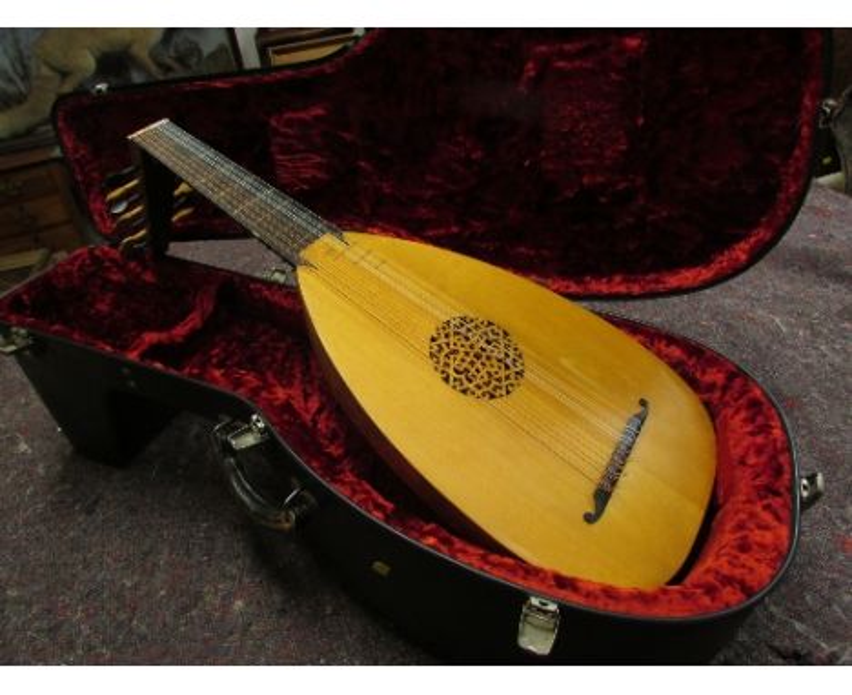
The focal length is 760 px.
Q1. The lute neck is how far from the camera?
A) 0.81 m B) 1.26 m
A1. A) 0.81 m

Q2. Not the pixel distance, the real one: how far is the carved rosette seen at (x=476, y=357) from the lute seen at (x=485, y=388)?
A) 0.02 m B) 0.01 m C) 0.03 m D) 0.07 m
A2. C) 0.03 m

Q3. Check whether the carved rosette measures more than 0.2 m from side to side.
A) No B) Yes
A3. A) No

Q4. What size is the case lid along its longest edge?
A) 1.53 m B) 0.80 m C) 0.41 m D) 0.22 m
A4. B) 0.80 m

